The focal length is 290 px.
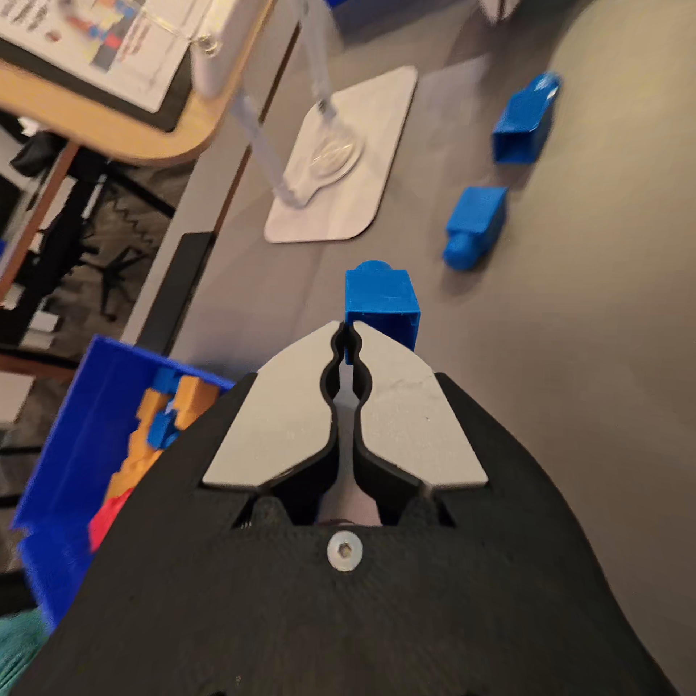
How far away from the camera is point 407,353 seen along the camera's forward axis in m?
0.10

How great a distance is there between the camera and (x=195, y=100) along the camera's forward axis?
197 millimetres

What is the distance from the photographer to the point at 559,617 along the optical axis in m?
0.04

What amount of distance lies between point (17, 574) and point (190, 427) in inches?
47.22

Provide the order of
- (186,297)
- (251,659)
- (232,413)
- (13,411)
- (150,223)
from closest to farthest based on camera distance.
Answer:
(251,659) → (232,413) → (186,297) → (150,223) → (13,411)

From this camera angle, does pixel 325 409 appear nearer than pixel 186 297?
Yes

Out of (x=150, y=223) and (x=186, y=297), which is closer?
(x=186, y=297)

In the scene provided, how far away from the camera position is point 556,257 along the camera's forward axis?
0.21m

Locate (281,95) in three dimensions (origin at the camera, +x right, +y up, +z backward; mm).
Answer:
(-110, 416, -481)

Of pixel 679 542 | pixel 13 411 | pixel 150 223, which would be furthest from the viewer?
pixel 13 411

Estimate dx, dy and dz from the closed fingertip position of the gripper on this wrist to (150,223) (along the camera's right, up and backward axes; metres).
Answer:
(-1.792, 1.122, -2.513)

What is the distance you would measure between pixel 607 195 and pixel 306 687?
299 millimetres

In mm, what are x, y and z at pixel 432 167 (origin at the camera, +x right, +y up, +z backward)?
(84, 181, -292)

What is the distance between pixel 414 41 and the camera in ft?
1.17

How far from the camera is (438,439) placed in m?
0.07

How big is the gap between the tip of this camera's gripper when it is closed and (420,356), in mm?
120

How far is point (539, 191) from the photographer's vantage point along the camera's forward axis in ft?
0.77

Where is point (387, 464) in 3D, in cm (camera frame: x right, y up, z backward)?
(0.9, -2.7, -6.7)

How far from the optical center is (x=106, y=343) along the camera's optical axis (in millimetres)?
337

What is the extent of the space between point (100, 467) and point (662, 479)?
1.679 feet

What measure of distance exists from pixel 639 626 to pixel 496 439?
0.18 m

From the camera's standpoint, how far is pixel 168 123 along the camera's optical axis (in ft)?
0.62

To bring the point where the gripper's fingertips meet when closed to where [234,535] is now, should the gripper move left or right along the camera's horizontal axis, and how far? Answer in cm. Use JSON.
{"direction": "left", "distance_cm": 2.0}

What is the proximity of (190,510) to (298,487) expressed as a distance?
0.02 meters

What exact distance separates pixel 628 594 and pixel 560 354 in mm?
133

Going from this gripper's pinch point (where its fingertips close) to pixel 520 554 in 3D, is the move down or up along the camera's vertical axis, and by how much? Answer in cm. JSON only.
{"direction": "down", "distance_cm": 4.7}

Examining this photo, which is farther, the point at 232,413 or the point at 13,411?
the point at 13,411
